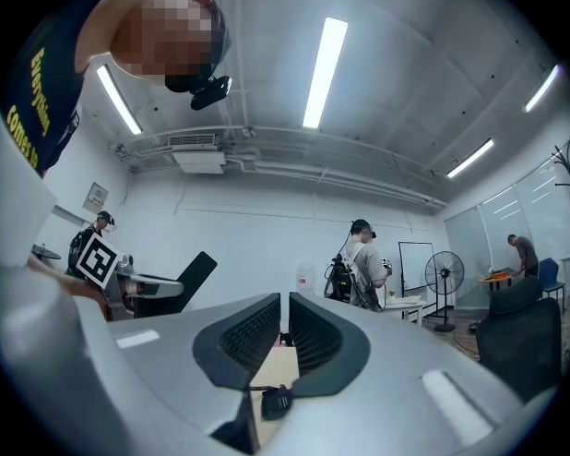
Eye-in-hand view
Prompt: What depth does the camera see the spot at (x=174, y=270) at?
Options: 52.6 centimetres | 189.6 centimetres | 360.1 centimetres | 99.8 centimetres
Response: 189.6 centimetres

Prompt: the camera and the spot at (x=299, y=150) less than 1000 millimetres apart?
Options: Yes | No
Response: No

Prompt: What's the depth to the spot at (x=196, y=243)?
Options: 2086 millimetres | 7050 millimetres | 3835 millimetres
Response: 2086 millimetres

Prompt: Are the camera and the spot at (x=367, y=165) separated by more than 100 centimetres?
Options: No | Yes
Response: Yes

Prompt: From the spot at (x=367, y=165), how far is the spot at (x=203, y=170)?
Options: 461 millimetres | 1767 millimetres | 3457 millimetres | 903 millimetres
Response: 3457 millimetres

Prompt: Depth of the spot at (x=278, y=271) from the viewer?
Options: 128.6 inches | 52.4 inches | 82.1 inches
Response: 82.1 inches

